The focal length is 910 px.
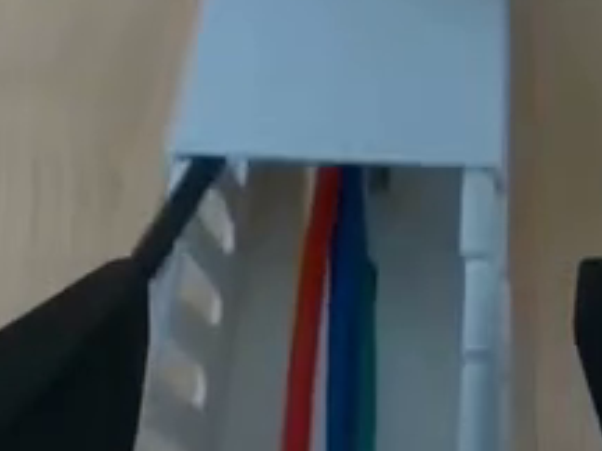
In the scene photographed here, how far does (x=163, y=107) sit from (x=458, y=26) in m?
0.084

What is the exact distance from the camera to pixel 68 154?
0.643 ft

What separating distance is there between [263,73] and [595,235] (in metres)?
0.074

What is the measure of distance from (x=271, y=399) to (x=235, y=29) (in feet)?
0.217

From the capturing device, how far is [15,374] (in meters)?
0.075

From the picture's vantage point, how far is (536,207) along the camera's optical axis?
0.569 ft

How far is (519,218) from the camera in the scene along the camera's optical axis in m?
0.173

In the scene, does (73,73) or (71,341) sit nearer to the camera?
(71,341)

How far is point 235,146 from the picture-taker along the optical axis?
0.425ft

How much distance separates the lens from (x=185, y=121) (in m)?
0.133

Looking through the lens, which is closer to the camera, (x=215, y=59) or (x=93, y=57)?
(x=215, y=59)

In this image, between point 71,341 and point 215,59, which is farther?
point 215,59

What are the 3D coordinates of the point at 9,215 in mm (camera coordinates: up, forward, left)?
(2, 192, 62)

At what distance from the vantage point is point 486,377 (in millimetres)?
126

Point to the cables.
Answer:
(346, 385)

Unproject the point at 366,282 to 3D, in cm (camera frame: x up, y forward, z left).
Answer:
(-1.0, 16.7, -1.2)

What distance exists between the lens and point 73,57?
0.681 feet
